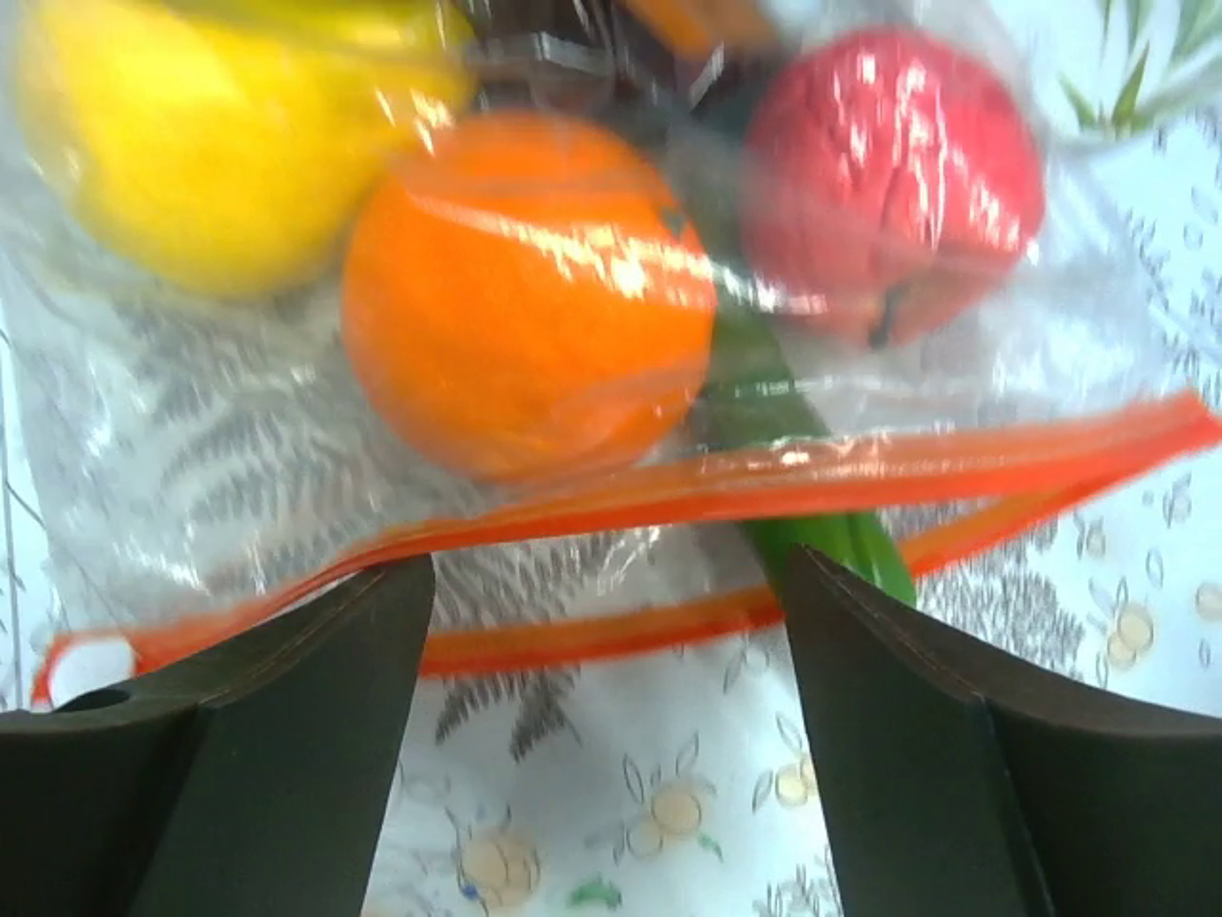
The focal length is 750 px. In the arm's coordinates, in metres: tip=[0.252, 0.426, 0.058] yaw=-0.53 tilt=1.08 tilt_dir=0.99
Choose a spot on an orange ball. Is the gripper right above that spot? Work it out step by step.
Orange ball: pixel (531, 295)
Where the gripper would land: (592, 576)
Error right in the image ≈ -0.015 m
Error up in the image ≈ 0.049 m
Image right, in the arm's axes = (cos(yaw), sin(yaw)) = (cos(-0.53), sin(-0.53)) = (0.863, -0.506)
Image up, in the arm's axes = (-sin(yaw), cos(yaw)) = (0.506, 0.863)
Move = error right · image right + error up · image up = -0.015 · (0.863, -0.506) + 0.049 · (0.506, 0.863) = (0.012, 0.050) m
Target = tip + move = (0.252, 0.426) + (0.012, 0.050) = (0.264, 0.476) m
Length of the move = √(0.012² + 0.050²) = 0.051 m
Lined up (within 0.02 m)? 0.051 ≥ 0.02, so no
